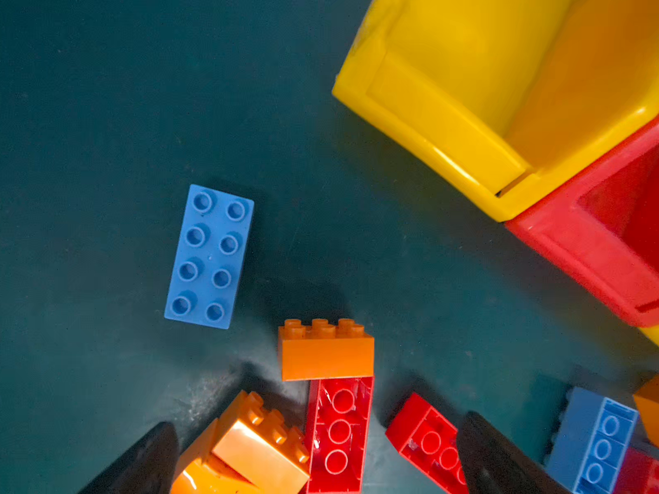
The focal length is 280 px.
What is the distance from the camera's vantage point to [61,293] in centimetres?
13.5

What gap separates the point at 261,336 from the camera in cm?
16.1

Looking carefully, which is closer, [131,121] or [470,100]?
[131,121]

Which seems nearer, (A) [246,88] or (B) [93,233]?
(B) [93,233]

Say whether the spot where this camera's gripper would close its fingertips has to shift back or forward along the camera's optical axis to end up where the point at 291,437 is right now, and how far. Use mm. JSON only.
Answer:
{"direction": "forward", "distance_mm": 59}

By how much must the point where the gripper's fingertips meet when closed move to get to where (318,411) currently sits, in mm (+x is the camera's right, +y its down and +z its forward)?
(0, 32, 64)

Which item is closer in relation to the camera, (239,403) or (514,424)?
(239,403)

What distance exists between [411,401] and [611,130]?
161 mm

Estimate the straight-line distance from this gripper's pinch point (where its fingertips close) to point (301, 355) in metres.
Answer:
0.05

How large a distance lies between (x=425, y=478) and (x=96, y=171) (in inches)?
10.56

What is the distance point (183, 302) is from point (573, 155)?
19.7 centimetres

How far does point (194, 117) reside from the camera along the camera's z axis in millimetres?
155

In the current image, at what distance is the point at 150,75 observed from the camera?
150mm

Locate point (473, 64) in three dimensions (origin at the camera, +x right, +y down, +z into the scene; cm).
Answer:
(9.3, -11.0, 19.4)

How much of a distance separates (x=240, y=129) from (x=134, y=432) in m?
0.17

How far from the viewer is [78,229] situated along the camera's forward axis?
0.14 metres

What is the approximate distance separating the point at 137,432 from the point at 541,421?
27.4 cm

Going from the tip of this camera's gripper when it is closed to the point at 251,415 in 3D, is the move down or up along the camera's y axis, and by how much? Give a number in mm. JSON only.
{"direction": "down", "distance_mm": 24}

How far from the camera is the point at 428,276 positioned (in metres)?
0.19

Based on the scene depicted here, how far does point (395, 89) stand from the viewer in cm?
14.0

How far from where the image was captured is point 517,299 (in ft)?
0.67

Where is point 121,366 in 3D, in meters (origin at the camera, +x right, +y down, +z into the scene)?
(-0.114, 0.061, 0.141)

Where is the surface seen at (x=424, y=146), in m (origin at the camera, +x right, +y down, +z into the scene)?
(0.048, -0.048, 0.150)

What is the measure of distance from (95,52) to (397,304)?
0.703 feet

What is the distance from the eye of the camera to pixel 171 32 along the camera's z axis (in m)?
0.15
